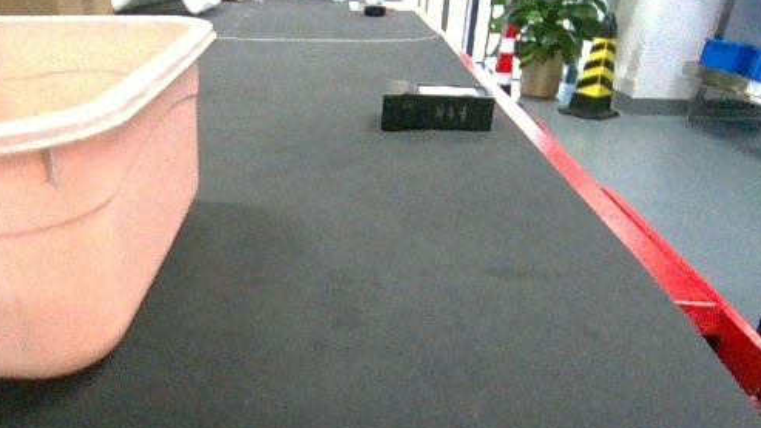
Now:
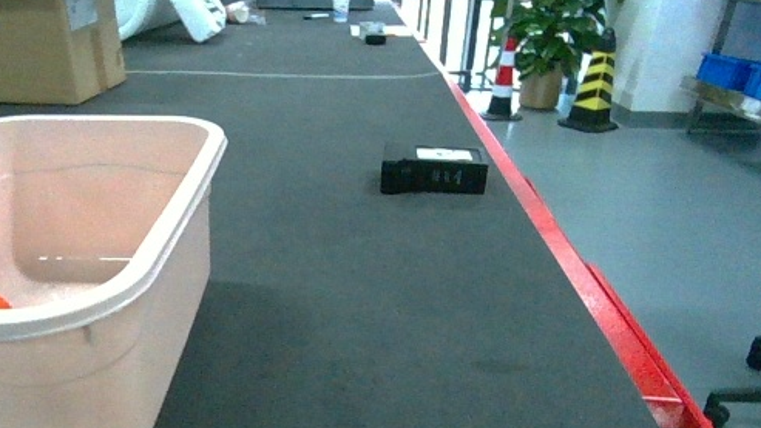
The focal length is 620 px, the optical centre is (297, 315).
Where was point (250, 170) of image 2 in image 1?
[245, 114]
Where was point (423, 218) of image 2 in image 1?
[427, 152]
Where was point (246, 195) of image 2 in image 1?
[240, 133]
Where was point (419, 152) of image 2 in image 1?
[421, 89]
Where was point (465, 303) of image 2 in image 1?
[474, 221]
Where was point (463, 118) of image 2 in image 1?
[466, 71]
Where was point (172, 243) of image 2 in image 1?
[149, 95]
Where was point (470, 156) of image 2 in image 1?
[475, 92]
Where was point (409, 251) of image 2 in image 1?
[413, 178]
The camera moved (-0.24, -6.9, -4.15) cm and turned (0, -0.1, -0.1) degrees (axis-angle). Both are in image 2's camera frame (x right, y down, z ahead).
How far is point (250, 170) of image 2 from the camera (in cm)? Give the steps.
Same point in image 1: (245, 114)
Lens distortion: small
Without the rotation = (245, 114) rotated by (0, 0.1, 0.1) degrees = (246, 114)
Shift in y = 114 - 170 = -56 px
Pixels from centre = 114 - 315 = -201 px
Depth = (focal length × move down - pixels from centre × move ahead) / shift = (620 × (-6.9) - (-201) × (-4.15)) / (-56) = (-4278 - 834.15) / (-56) = -5112.15 / (-56) = 91.3 cm
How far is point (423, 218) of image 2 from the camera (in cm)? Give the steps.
Same point in image 1: (427, 152)
Lens distortion: small
Without the rotation = (427, 152) rotated by (0, 0.1, 0.1) degrees = (428, 152)
Shift in y = 152 - 218 = -66 px
Pixels from centre = 152 - 315 = -163 px
Depth = (focal length × move down - pixels from centre × move ahead) / shift = (620 × (-6.9) - (-163) × (-4.15)) / (-66) = (-4278 - 676.45) / (-66) = -4954.45 / (-66) = 75.1 cm
